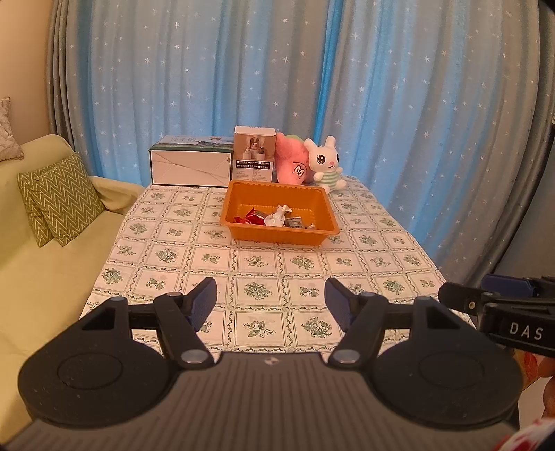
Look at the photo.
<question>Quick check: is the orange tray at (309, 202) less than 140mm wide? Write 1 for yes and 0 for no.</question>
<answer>0</answer>
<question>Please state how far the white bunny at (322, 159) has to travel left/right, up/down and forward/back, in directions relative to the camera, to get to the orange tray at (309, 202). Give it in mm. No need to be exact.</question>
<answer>Left: 59mm; down: 151mm; back: 74mm.</answer>
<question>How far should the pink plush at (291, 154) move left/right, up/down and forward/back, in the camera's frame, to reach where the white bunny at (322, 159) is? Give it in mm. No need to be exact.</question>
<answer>Right: 101mm; down: 20mm; back: 24mm.</answer>
